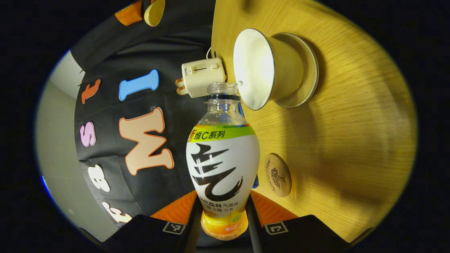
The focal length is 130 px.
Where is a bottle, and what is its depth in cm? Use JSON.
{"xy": [222, 146], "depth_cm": 7.6}
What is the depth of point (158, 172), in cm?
63.2
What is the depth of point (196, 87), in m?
0.427
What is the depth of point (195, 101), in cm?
66.8
